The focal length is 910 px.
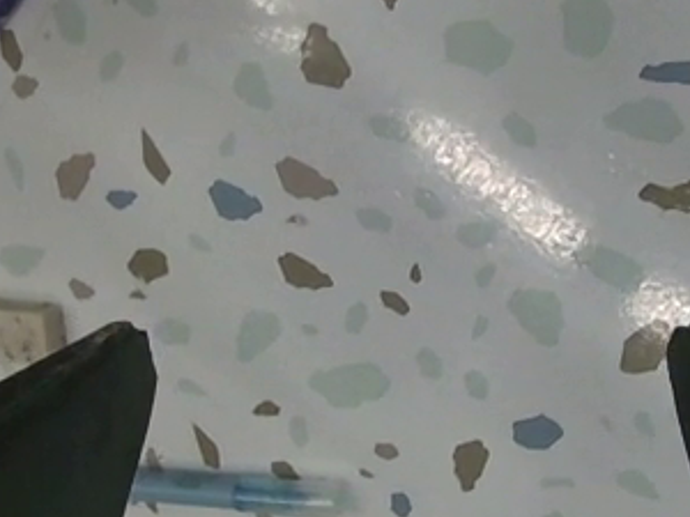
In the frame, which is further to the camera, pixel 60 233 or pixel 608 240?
pixel 60 233

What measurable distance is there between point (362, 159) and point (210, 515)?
152mm

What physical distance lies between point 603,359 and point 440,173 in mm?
74

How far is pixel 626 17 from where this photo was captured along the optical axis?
23.5 centimetres

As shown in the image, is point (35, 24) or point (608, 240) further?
point (35, 24)

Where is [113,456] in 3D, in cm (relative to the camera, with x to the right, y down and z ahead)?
(-3.3, 2.8, 13.4)

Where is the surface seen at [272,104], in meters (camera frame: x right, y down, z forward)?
(-0.022, -0.047, 0.280)

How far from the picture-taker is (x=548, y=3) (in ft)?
0.79

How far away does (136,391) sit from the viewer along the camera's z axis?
144mm

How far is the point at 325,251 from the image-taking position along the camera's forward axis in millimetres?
290

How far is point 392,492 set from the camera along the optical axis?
31.0 centimetres

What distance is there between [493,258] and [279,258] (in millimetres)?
71

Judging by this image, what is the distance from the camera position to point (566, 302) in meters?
0.27

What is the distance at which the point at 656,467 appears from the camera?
10.73 inches

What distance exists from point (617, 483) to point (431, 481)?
0.201 ft

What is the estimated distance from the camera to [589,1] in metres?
0.24

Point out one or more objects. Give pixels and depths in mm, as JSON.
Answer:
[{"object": "light blue pen", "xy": [226, 490], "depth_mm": 324}]

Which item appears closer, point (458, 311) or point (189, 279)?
point (458, 311)
